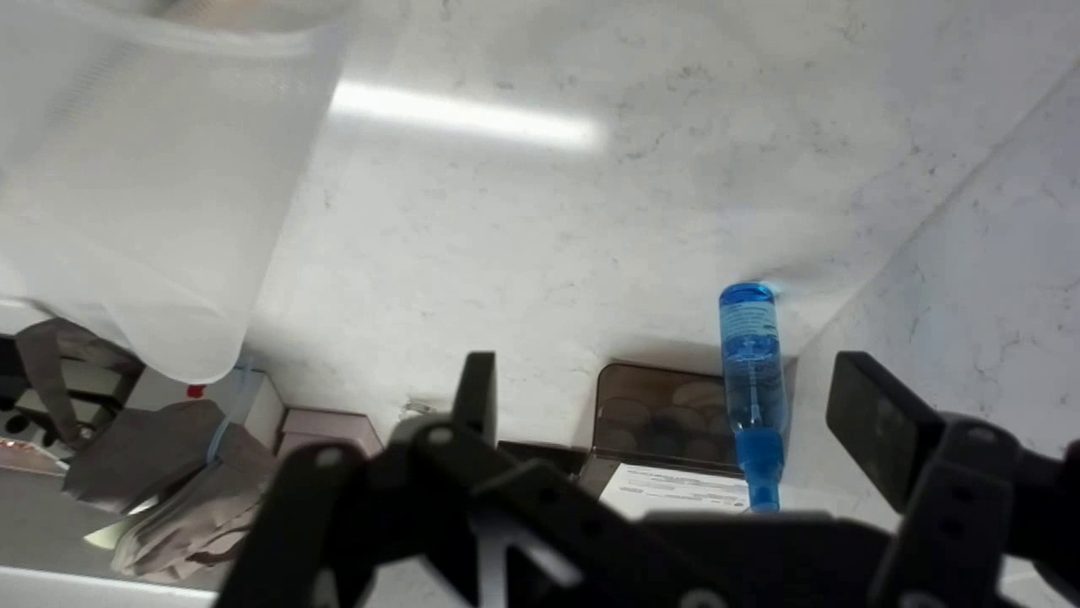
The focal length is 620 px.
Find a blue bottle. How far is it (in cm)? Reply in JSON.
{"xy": [755, 393], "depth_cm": 32.7}
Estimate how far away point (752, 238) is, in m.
0.324
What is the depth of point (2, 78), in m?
0.282
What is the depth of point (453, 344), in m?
0.445
